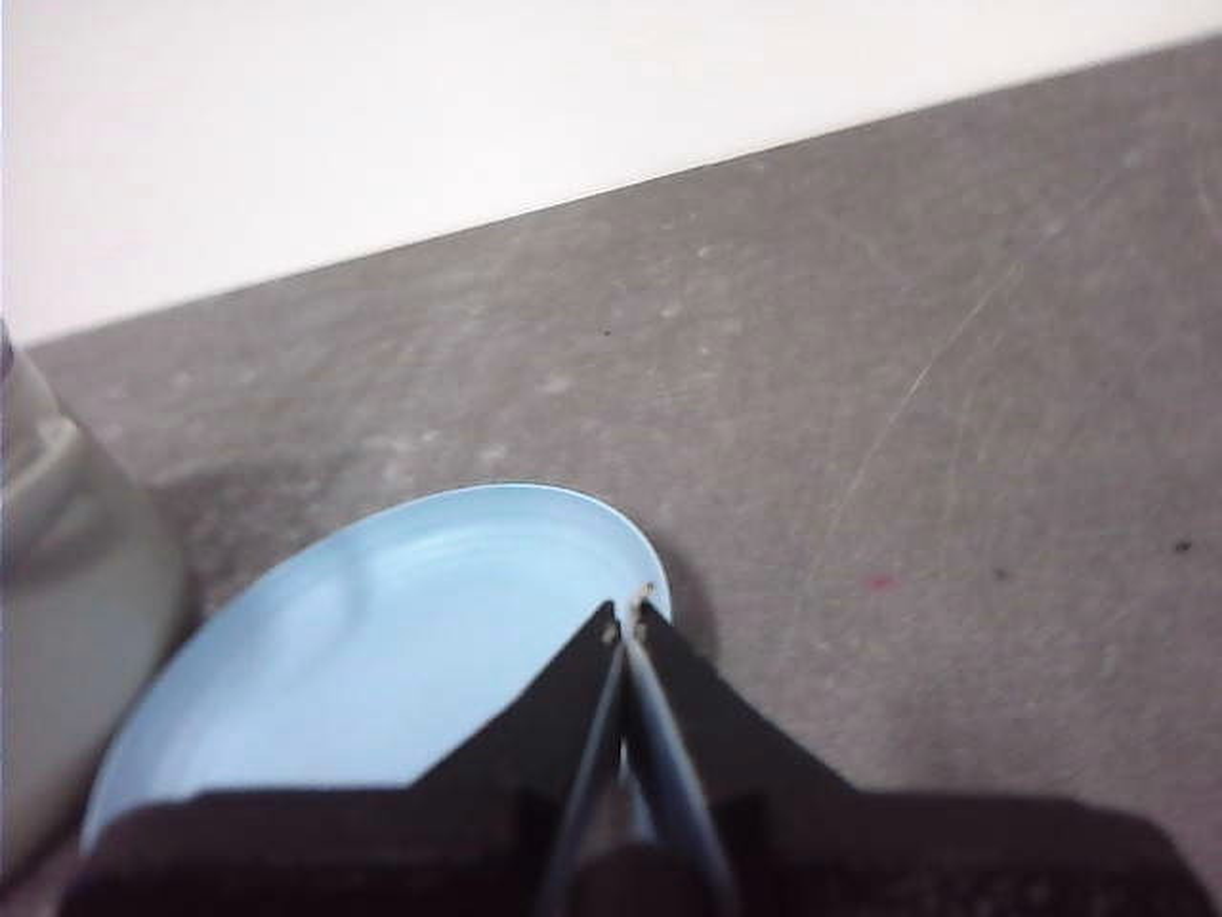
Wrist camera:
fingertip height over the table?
12.2 cm
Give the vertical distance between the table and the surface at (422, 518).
2.0 cm
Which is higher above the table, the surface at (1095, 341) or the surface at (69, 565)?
the surface at (69, 565)
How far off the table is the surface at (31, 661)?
6.9 cm
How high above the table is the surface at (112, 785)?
2.2 cm
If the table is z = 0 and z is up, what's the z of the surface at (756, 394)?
0.0 cm
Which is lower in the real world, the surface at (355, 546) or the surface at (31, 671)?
the surface at (355, 546)
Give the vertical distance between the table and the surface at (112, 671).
4.3 cm
